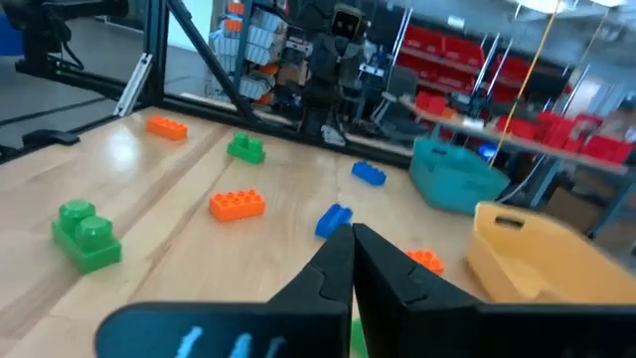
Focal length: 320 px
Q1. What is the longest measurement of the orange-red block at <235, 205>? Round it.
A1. The estimate for the length of the orange-red block at <235, 205> is 3 in.

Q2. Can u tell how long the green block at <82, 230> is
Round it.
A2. Lengthwise, the green block at <82, 230> comes in at around 3 in.

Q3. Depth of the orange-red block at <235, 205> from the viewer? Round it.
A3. The estimated depth of the orange-red block at <235, 205> from the camera is 15 in.

